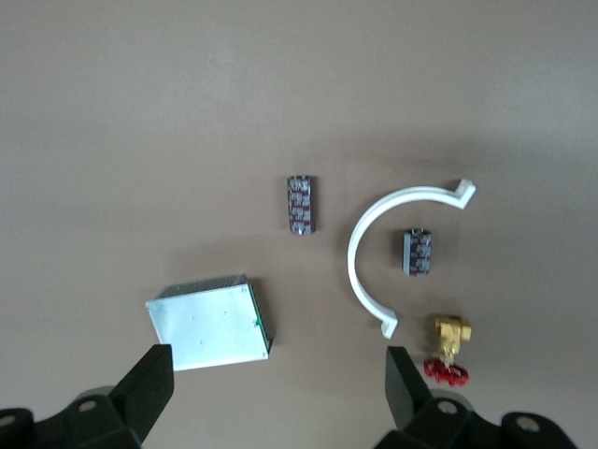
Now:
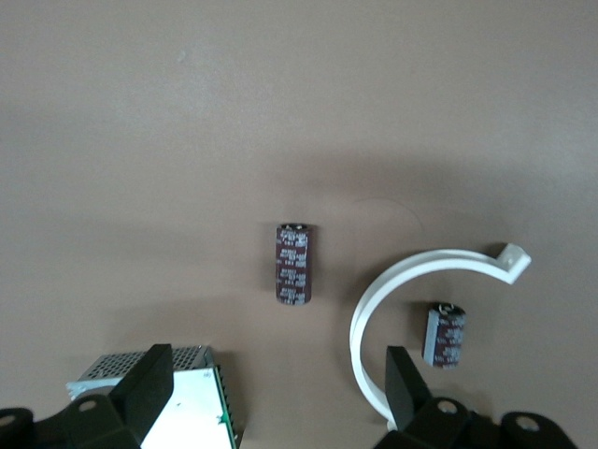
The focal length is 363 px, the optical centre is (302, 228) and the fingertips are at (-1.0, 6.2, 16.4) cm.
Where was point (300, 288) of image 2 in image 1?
[307, 221]
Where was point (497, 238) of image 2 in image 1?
[453, 176]
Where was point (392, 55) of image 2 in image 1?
[364, 44]
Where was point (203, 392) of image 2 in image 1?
[242, 303]
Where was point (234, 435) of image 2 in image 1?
[266, 338]
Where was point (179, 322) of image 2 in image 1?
[220, 256]
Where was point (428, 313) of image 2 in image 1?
[404, 236]
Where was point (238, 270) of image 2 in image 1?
[260, 214]
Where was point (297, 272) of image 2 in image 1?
[304, 210]
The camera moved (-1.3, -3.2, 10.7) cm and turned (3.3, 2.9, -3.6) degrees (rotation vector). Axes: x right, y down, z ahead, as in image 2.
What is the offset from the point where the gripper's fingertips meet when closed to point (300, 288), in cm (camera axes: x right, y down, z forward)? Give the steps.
Match in image 1: (307, 221)
Lens distortion: small
Corrected for the turn = (307, 221) rotated by (-3.3, -2.9, 3.6) degrees = (288, 242)
Disparity in y = 242 - 288 = -46 px
Pixels from centre = 242 - 228 = 14 px
Depth = (focal length * move down - pixels from centre * move ahead) / disparity = (363 * (-3.2) - 14 * 10.7) / (-46) = (-1161.6 - 149.8) / (-46) = -1311.4 / (-46) = 28.5 cm
Right of the camera = (x - centre x) * depth / focal length = (300 - 302) * 28.5 / 363 = -0.2 cm
Down from the camera = (y - centre y) * depth / focal length = (288 - 228) * 28.5 / 363 = 4.7 cm
From the fingertips = (right, down, depth) - fingertips = (-0.2, 4.7, 28.5) - (-1.0, 6.2, 16.4) = (0.8, -1.5, 12.1) cm
Between the fingers? no
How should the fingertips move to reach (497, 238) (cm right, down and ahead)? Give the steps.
Match in image 1: (453, 176)
Lens distortion: small
Corrected for the turn = (453, 176) rotated by (-3.3, -2.9, 3.6) degrees = (433, 207)
Disparity in x = 433 - 497 = -64 px
Pixels from centre = 433 - 302 = 131 px
Depth = (focal length * move right - pixels from centre * move ahead) / disparity = (363 * (-1.3) - 131 * 10.7) / (-64) = (-471.9 - 1401.7) / (-64) = -1873.6 / (-64) = 29.3 cm
Right of the camera ≈ 16.0 cm
Down from the camera ≈ 0.9 cm
From the fingertips = (right, down, depth) - fingertips = (16.0, 0.9, 29.3) - (-1.0, 6.2, 16.4) = (17.0, -5.3, 12.9) cm
Between the fingers? no
